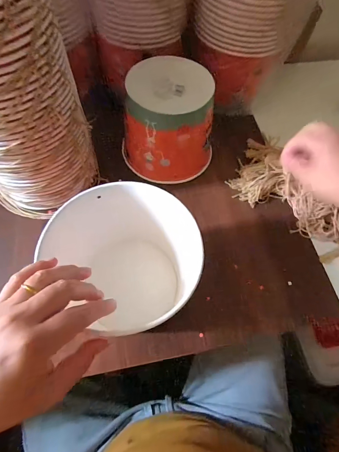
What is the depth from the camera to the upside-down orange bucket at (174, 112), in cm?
44.1
